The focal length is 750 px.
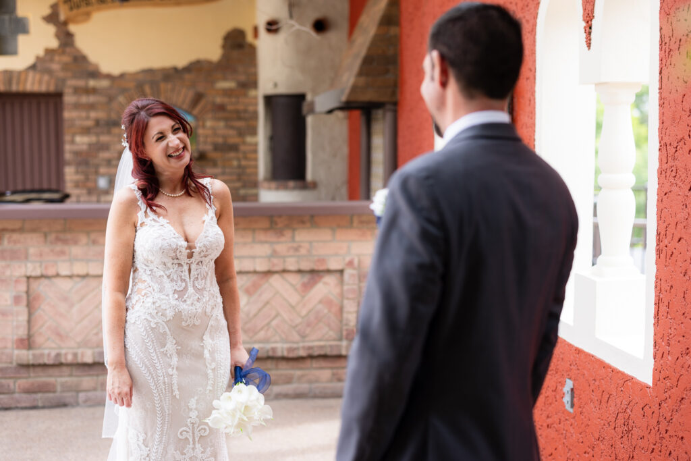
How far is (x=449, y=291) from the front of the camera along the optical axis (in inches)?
50.8

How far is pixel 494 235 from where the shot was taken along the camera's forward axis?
1.29 meters

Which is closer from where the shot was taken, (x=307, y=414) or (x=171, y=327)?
(x=171, y=327)

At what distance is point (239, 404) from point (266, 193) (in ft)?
25.0

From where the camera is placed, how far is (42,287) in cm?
501

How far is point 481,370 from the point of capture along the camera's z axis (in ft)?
4.35

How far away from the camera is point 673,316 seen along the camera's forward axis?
2.27m

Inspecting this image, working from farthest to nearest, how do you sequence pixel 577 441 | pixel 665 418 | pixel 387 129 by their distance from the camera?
pixel 387 129, pixel 577 441, pixel 665 418

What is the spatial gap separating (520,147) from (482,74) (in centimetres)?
16

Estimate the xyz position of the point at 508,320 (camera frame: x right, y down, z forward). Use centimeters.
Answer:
(29, 16, 134)

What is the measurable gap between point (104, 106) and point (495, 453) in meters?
9.82

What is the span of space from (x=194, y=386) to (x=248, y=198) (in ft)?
26.2

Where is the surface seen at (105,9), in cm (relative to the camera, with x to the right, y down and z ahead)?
(-323, -298, 1010)

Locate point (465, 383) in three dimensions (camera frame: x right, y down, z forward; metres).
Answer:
(0.21, 0.27, 1.32)

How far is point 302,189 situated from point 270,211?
14.6 ft

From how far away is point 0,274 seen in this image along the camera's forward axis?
16.3 feet

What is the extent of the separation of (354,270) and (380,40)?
2.28m

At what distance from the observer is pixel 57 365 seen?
509 centimetres

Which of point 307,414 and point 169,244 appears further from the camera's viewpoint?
point 307,414

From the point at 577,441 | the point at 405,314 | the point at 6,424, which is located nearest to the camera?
the point at 405,314

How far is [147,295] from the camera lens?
2623 millimetres

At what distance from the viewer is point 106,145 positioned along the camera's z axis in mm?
10336

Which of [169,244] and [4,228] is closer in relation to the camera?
[169,244]
